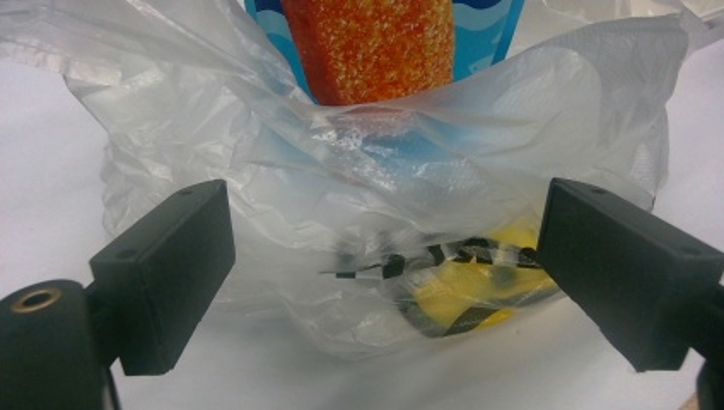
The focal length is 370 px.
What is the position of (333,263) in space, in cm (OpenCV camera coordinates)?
(-0.8, 1.6, 10.1)

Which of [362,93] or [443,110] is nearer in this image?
[443,110]

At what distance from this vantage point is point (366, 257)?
101 millimetres

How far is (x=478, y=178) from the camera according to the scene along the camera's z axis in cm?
9.0

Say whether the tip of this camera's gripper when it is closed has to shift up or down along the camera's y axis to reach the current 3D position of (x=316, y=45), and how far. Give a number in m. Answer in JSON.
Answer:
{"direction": "up", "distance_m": 0.063}

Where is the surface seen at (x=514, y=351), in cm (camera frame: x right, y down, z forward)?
(6.0, 5.8, 14.6)

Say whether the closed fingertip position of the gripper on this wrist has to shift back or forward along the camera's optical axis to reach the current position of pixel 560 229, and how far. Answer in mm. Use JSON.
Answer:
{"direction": "back", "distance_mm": 21}

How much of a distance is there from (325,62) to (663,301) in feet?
0.467

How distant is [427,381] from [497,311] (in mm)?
41

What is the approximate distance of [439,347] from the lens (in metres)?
0.145

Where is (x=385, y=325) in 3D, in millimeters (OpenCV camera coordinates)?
(7, 35, 109)

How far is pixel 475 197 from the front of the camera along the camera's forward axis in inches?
3.63

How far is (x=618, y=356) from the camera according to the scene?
14.8 cm

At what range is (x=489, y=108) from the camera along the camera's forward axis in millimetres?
85

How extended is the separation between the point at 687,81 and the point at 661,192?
193 millimetres

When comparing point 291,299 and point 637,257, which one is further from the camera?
point 291,299

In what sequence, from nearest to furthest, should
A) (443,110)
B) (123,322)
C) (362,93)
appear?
1. (123,322)
2. (443,110)
3. (362,93)

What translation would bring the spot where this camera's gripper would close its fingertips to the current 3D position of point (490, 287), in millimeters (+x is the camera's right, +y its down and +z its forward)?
(36, 31, 11)

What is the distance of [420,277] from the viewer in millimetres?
110

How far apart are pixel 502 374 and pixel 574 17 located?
0.265 metres

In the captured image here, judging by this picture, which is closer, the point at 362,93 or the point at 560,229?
the point at 560,229

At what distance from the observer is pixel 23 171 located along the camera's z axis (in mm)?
192

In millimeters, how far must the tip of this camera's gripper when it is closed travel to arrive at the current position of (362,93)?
77

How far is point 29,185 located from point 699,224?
0.355 m

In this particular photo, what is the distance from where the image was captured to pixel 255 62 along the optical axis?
86 mm

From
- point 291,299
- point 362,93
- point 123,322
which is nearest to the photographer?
point 123,322

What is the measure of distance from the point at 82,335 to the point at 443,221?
7.4 cm
